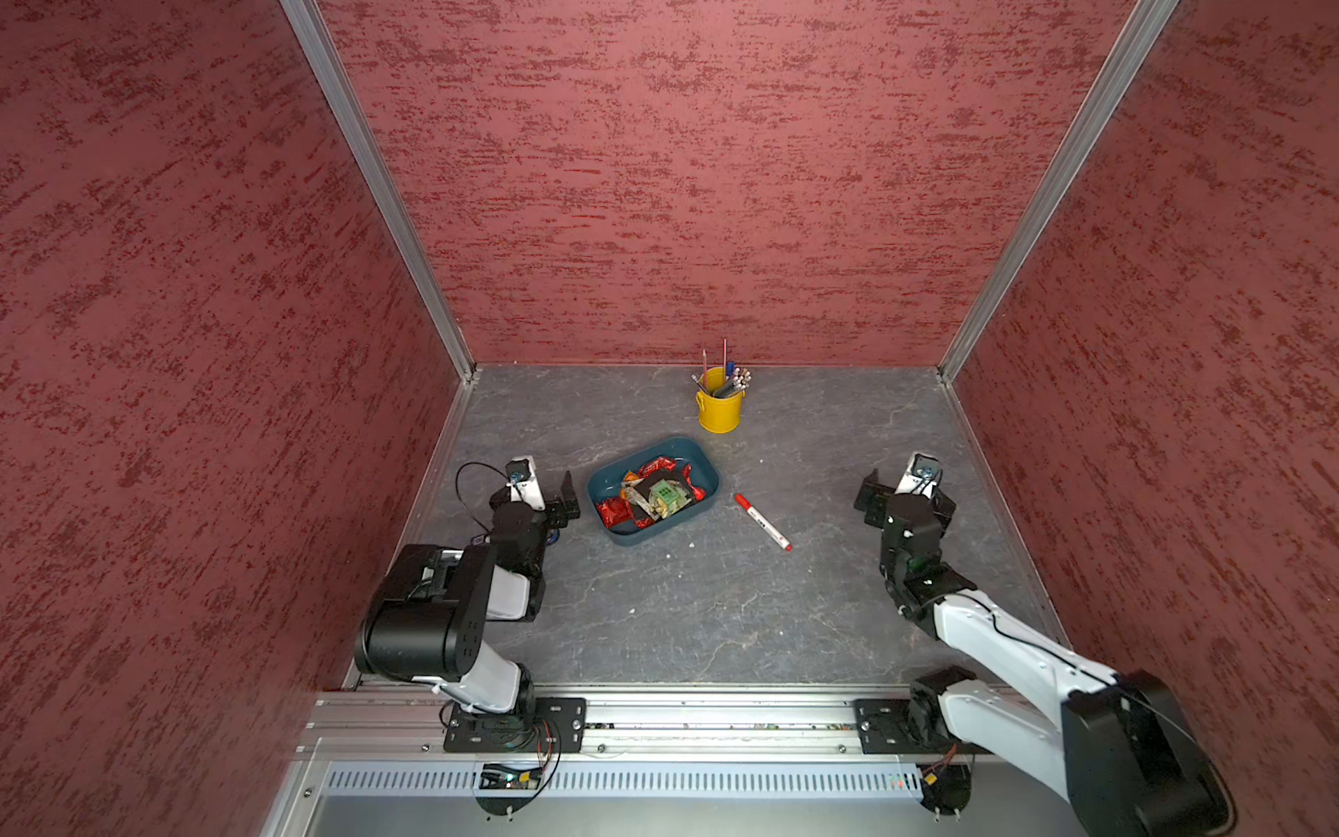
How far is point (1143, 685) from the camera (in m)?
0.436
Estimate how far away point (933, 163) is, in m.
0.893
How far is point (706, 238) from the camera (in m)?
0.997
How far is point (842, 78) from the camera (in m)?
0.782
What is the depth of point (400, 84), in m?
0.799
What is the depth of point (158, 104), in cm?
53.5
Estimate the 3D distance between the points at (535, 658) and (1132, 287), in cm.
109.6
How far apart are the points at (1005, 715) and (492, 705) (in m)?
0.589
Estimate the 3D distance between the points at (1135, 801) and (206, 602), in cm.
94.2
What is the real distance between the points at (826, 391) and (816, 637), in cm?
56.4
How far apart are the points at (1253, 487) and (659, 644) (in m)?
0.811
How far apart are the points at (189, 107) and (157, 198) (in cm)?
12.2
